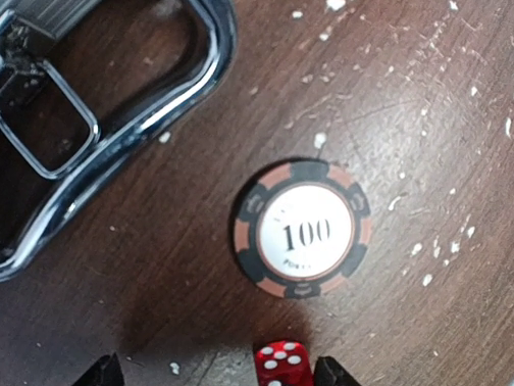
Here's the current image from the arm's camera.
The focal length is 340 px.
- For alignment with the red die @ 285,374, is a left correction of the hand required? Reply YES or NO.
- NO
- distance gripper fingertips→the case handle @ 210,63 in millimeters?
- Around 86mm
